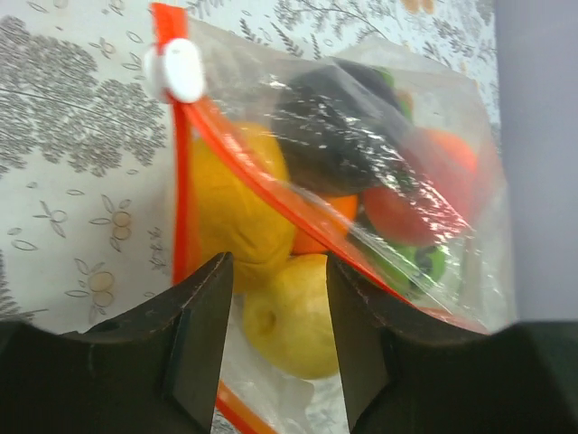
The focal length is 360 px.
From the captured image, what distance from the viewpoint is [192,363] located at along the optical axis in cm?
8.8

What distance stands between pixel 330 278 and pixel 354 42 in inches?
11.05

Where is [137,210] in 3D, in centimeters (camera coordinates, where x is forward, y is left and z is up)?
(20.9, 8.5, 0.6)

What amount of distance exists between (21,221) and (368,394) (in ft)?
0.594

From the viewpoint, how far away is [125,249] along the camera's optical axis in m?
0.204

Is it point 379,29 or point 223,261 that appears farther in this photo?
point 379,29

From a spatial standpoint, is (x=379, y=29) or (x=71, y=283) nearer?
(x=71, y=283)

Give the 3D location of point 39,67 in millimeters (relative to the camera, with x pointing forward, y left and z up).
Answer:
(181, 125, 79)

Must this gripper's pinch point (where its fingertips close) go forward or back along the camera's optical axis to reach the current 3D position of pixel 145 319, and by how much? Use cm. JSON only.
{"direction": "back", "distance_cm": 7.0}

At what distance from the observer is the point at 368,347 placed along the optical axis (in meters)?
0.081

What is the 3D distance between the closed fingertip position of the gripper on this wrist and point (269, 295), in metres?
0.043

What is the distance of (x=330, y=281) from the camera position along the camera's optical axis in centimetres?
14.0

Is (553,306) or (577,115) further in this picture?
(553,306)

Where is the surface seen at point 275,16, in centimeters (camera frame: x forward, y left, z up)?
(27.8, 0.5, 16.1)

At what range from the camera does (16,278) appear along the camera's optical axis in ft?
0.566

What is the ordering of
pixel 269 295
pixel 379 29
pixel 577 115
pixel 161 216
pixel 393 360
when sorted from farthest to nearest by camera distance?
pixel 577 115, pixel 379 29, pixel 161 216, pixel 269 295, pixel 393 360

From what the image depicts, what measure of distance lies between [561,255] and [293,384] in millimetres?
498

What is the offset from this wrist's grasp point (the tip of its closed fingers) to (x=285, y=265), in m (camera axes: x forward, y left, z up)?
(0.039, -0.003, -0.006)

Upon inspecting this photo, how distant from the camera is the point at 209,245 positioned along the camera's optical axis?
0.547ft

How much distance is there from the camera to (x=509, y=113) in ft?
1.887

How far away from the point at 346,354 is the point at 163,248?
5.76 inches

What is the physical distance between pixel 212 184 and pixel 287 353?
9.5cm

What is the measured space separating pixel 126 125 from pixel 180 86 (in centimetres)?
12.0

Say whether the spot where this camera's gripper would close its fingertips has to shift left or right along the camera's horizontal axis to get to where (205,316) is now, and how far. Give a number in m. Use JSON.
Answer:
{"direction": "left", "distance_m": 0.021}

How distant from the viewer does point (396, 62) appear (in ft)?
1.244

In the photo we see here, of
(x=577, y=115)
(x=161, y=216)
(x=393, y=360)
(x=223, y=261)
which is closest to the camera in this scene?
(x=393, y=360)

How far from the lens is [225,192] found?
16.1cm
